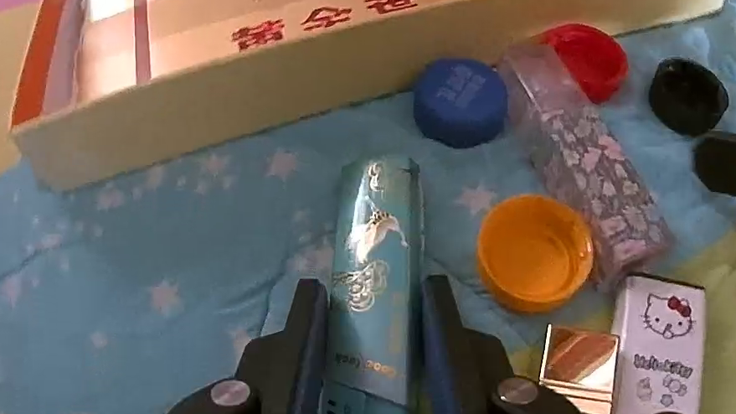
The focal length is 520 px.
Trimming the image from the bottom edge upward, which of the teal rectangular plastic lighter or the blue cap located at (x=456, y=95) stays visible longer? The blue cap.
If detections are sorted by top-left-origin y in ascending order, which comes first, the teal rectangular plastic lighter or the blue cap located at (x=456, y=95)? The blue cap.
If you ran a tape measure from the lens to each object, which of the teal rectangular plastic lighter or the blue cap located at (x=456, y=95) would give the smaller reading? The teal rectangular plastic lighter.
